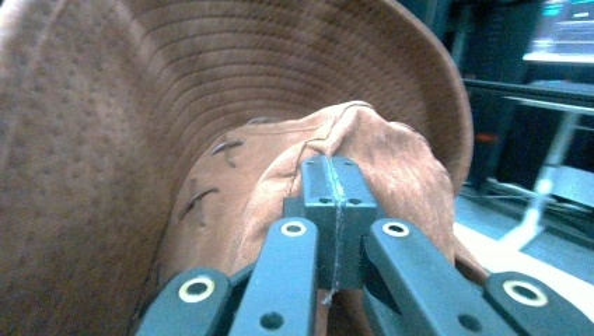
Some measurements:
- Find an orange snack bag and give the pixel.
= Not in frame
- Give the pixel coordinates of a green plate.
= Green plate not found
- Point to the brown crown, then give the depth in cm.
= <392, 161>, 14.2 cm
